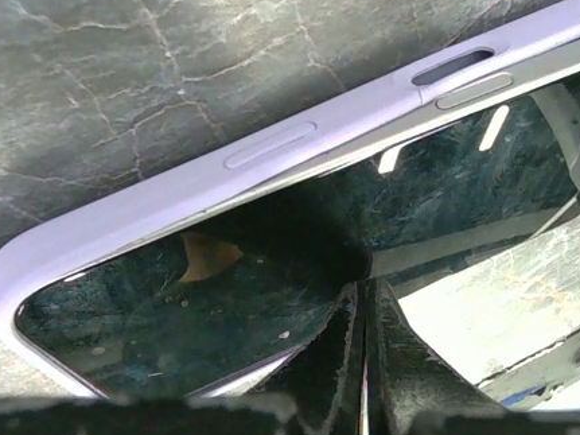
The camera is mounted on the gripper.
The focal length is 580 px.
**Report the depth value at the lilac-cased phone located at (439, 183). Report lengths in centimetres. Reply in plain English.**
12.8 cm.

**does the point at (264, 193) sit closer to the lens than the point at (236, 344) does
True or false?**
True

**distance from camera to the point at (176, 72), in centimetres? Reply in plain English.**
9.9 cm.

